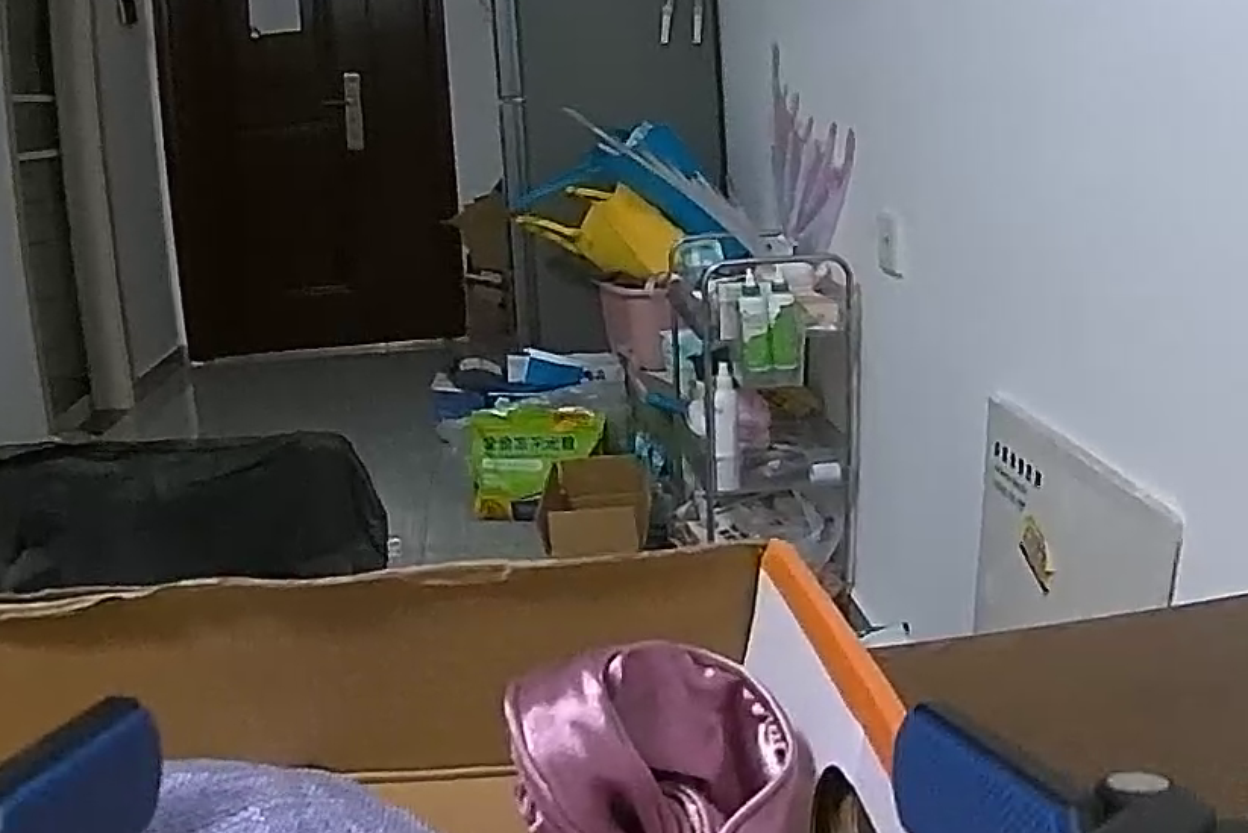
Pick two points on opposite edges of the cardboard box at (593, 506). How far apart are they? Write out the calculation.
True span: about 20.3 cm
Endpoints: (540, 506), (649, 506)
Span in pixels = 649 - 540 = 109 px
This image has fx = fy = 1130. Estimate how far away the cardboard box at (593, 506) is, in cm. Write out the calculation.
Distance = focal length * true span / span in pixels = 1130 * 20.3 / 109 = 210.4 cm
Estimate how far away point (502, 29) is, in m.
2.697
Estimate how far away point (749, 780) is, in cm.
25.3
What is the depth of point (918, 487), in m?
1.600
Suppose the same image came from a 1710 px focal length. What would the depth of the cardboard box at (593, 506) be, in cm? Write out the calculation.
Distance = focal length * true span / span in pixels = 1710 * 20.3 / 109 = 318.5 cm
